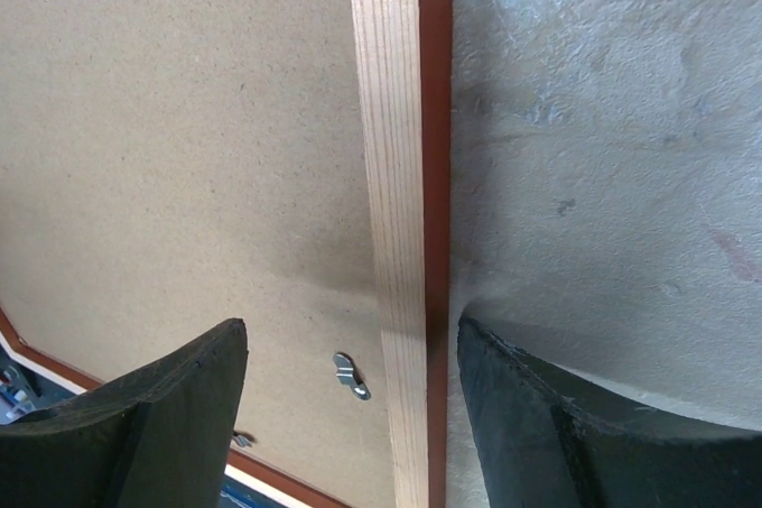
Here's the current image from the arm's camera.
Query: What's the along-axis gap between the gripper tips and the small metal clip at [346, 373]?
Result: approximately 0.8 cm
